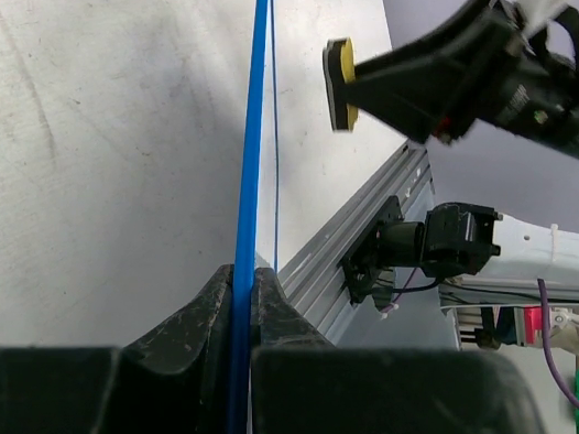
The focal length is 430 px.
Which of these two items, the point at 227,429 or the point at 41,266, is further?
the point at 41,266

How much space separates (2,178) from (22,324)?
0.257 ft

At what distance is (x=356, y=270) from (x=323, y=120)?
0.190 metres

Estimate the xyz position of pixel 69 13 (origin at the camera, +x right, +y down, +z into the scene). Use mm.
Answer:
(-132, -122, 253)

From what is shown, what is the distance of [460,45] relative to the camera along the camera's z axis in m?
0.312

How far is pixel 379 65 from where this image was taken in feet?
1.232

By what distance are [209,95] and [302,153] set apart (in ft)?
0.472

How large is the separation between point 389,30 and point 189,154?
560 mm

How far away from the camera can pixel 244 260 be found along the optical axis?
126mm

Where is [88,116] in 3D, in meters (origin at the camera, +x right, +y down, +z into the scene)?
(-0.124, -0.062, 0.260)

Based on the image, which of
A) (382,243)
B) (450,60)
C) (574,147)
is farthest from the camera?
(382,243)

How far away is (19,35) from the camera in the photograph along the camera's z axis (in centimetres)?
22.7

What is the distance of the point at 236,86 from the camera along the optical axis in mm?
380

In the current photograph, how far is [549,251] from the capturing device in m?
0.498

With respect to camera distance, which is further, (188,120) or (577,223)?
(577,223)

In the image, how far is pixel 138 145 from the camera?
291 mm

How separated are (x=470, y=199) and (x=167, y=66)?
0.684m

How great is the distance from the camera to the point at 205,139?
13.57 inches

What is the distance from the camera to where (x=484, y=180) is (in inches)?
31.96

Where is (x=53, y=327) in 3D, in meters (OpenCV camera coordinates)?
(-0.135, 0.063, 0.235)

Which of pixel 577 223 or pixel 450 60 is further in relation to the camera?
pixel 577 223

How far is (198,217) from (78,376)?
30.9 centimetres

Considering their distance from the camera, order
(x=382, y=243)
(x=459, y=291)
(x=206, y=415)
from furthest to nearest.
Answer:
(x=459, y=291), (x=382, y=243), (x=206, y=415)
